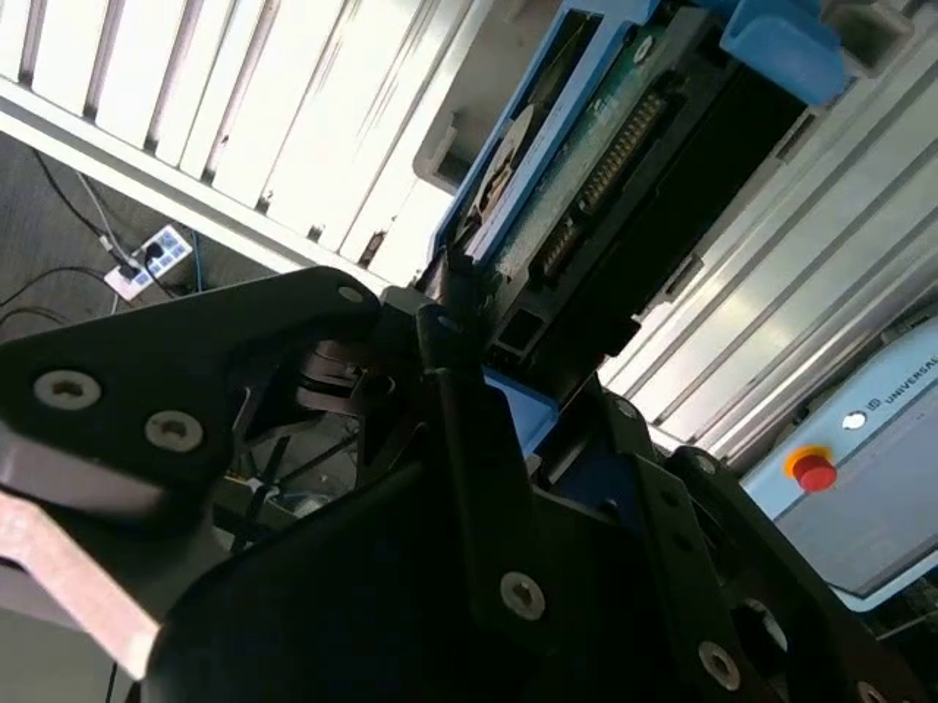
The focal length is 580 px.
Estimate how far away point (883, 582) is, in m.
0.55
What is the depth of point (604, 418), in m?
0.12
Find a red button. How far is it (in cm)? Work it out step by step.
Pixel: (815, 475)
Opposite edges: (799, 459), (828, 488)
Span in pixels = √((828 − 799)² + (488 − 459)²) = 41 px
True span ≈ 3.1 cm
Depth = focal length × true span / span in pixels = 580 × 3.1 / 41 = 43.9 cm
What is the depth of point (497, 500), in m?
0.08
